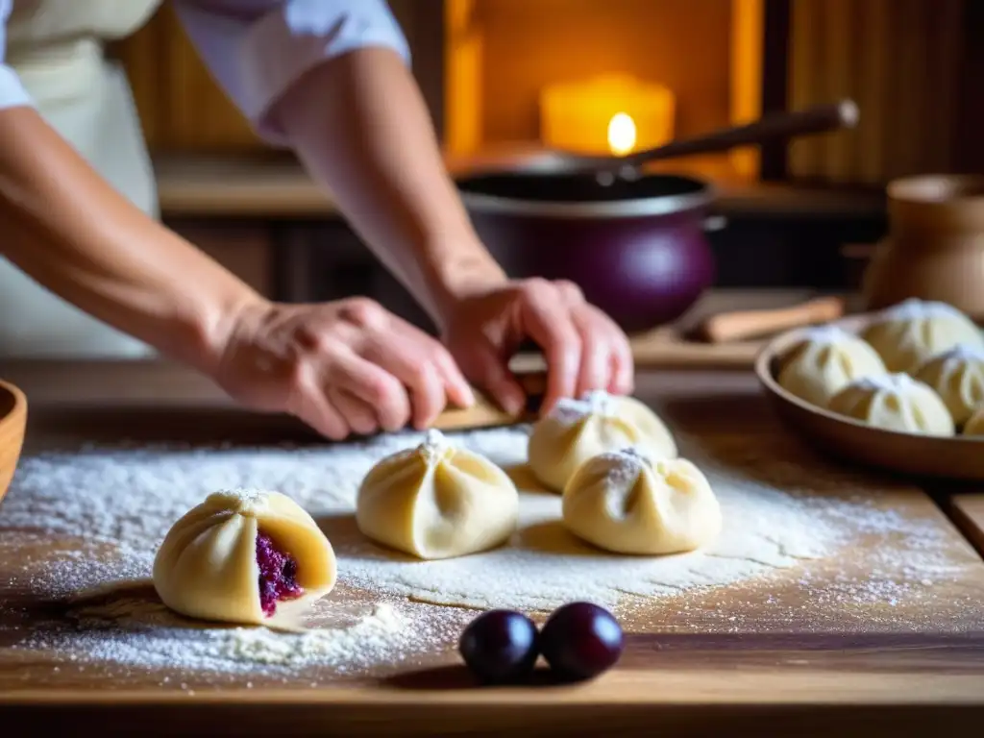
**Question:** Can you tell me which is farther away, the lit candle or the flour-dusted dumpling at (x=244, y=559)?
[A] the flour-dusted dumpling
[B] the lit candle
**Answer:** [B] the lit candle

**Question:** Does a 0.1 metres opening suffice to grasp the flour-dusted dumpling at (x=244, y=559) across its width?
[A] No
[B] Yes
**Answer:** [B] Yes

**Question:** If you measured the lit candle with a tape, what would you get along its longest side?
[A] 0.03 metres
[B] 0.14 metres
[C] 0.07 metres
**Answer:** [B] 0.14 metres

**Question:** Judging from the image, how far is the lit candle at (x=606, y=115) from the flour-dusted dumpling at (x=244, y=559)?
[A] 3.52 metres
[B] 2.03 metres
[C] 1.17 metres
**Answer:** [C] 1.17 metres

